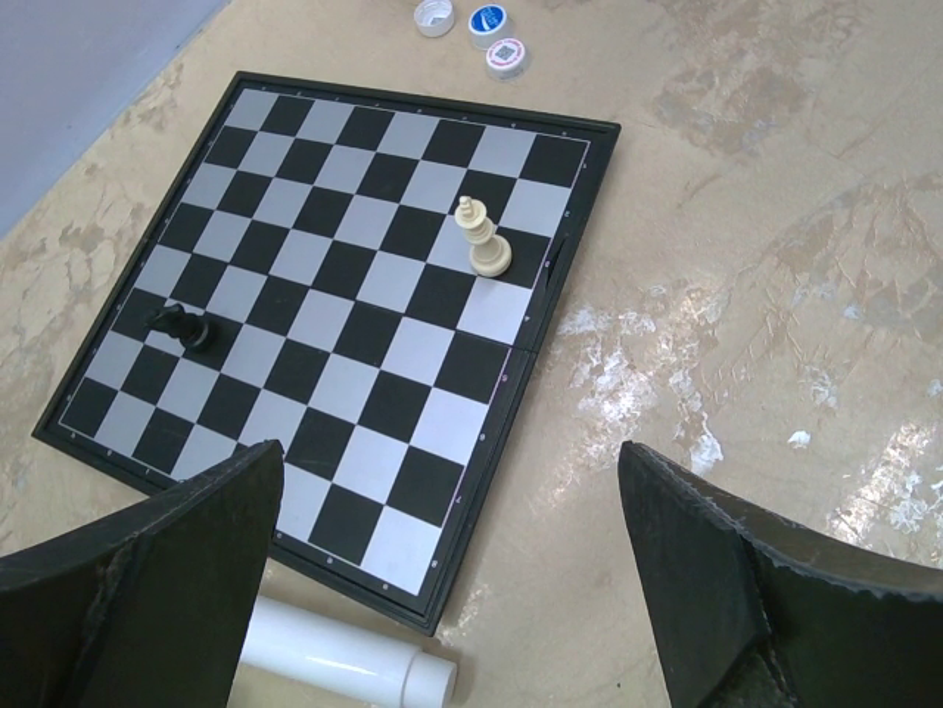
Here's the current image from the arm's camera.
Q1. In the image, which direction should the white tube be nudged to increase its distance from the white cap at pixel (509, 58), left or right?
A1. left

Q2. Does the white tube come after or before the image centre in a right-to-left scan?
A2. after

